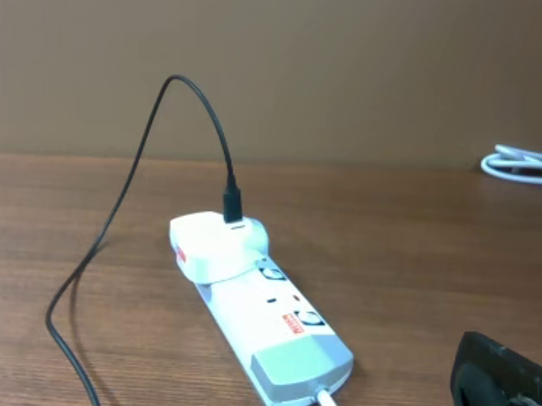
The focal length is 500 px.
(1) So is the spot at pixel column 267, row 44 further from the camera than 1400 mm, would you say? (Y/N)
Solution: N
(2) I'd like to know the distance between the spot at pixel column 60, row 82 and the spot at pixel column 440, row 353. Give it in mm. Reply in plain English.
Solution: Estimated: 504 mm.
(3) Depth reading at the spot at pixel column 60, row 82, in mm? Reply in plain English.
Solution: It's about 581 mm away.
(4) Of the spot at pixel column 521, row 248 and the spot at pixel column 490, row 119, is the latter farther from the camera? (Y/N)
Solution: Y
